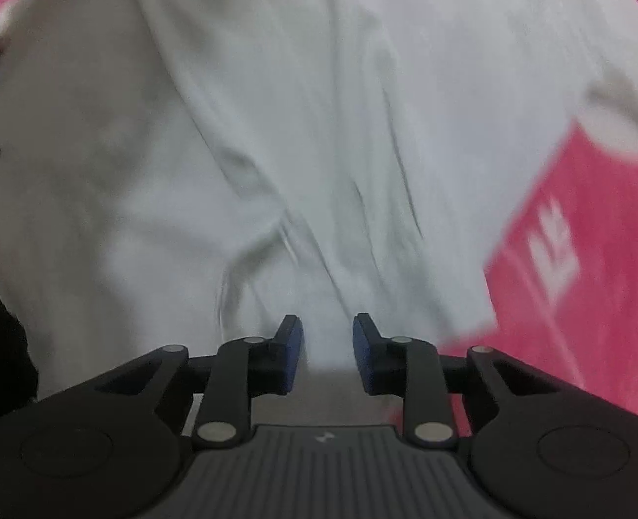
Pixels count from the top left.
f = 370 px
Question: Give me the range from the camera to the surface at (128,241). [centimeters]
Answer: 17.0 cm

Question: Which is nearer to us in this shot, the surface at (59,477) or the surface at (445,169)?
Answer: the surface at (59,477)

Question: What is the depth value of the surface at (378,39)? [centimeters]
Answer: 16.6 cm

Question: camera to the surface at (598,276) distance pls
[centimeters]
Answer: 14.0 cm

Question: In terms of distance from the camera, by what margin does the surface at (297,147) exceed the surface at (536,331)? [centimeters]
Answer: 2.5 cm

